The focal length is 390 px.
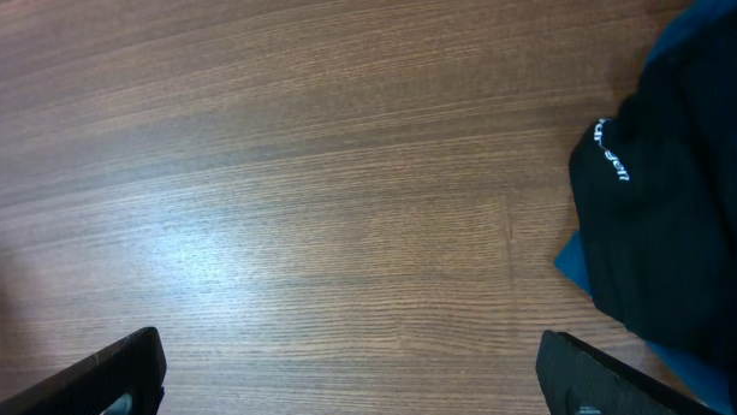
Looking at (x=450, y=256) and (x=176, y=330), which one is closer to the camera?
(x=450, y=256)

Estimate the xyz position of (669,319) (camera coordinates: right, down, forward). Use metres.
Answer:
(0.163, 0.061, 0.214)

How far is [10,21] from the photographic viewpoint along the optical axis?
1.313 feet

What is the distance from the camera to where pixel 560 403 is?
8.7cm

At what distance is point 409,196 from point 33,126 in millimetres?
374

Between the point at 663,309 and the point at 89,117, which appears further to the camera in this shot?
the point at 89,117

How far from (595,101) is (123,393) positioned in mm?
297

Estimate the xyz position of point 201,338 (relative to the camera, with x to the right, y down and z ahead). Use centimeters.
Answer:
(-12.8, 10.0, 29.5)

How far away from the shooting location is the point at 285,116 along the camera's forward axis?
312 mm

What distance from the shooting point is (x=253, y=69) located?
0.33 m

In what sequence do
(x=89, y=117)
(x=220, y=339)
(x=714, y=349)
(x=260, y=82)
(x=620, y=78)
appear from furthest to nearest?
1. (x=89, y=117)
2. (x=260, y=82)
3. (x=220, y=339)
4. (x=620, y=78)
5. (x=714, y=349)

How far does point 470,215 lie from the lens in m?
0.27

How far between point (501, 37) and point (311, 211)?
0.19 meters

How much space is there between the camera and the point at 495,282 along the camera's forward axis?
10.16 inches

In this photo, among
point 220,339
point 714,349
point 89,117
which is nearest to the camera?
point 714,349

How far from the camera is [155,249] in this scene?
1.038 ft

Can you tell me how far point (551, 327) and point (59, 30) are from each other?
1.690 feet

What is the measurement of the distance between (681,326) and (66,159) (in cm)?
48.3

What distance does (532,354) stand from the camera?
24.6 cm

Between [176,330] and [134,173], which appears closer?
[176,330]

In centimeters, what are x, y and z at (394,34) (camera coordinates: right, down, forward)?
(2.1, -13.5, 30.3)

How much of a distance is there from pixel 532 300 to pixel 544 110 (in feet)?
0.42

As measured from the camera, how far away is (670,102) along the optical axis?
0.23 metres
